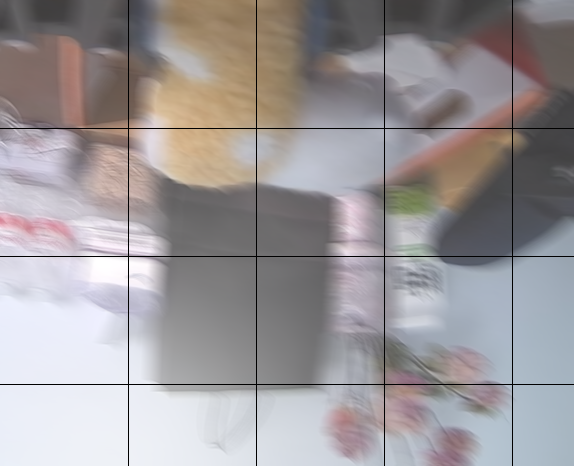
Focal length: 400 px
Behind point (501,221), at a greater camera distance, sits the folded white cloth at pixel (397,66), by 14.2 cm.
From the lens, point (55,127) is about 44.2 cm away.
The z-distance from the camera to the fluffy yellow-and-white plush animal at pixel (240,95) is 11.0 cm.
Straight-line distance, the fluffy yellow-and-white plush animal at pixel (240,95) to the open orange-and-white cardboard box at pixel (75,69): 18.1 cm.
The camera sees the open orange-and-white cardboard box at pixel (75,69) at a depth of 22.3 cm.
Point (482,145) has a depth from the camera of 45.1 cm.
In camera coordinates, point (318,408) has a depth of 66.5 cm.
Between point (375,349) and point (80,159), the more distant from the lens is point (375,349).
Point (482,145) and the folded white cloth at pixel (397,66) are 19.8 cm apart.
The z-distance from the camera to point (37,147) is 43.2 cm.
